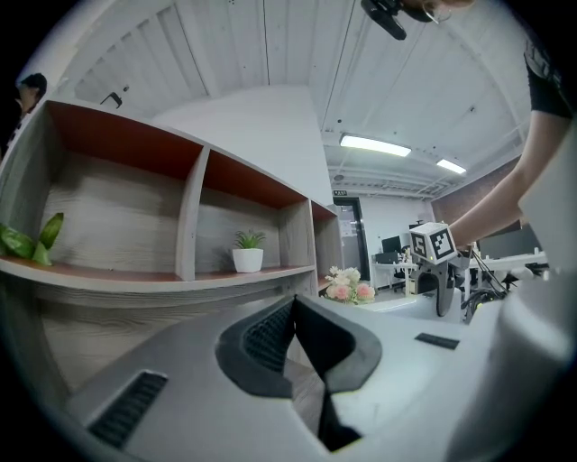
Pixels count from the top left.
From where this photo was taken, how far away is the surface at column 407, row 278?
~2037 mm
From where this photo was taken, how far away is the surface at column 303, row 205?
~423 mm
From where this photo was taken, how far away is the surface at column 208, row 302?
~253 mm
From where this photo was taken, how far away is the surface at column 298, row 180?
~586 mm
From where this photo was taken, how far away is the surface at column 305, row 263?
~392 mm
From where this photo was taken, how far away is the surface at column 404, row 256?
~2310 mm
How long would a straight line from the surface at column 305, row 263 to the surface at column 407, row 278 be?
~2842 mm
